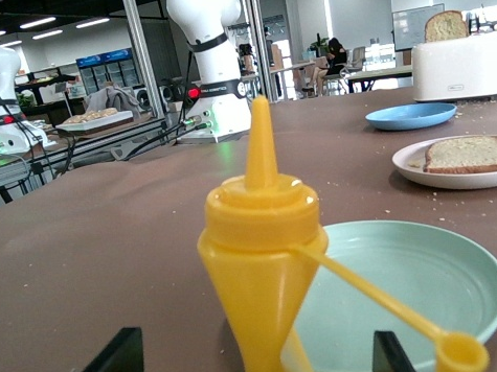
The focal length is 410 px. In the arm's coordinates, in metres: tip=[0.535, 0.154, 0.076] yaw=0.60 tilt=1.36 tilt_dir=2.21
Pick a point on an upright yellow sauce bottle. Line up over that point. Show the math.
Upright yellow sauce bottle: at (266, 284)
Where the gripper would land: below the picture
Gap right in the picture ≈ 0.011 m
Gap up in the picture ≈ -0.028 m (measured parallel to the ground, though from here the point appears above the landing spot)
Picture right, in the arm's axes = (cos(yaw), sin(yaw)) = (cos(0.60), sin(0.60)) = (0.825, 0.565)
Picture up, in the arm's axes = (-sin(yaw), cos(yaw)) = (-0.565, 0.825)
Move = gap right × picture right + gap up × picture up = 0.011 × (0.825, 0.565) + (-0.028) × (-0.565, 0.825) = (0.025, -0.017) m
Target = tip + move = (0.535, 0.154) + (0.025, -0.017) = (0.560, 0.137) m
Distance to move = √(0.025² + (-0.017)²) = 0.030 m
Lined up before the move (within 0.02 m)? 0.030 ≥ 0.02, so no
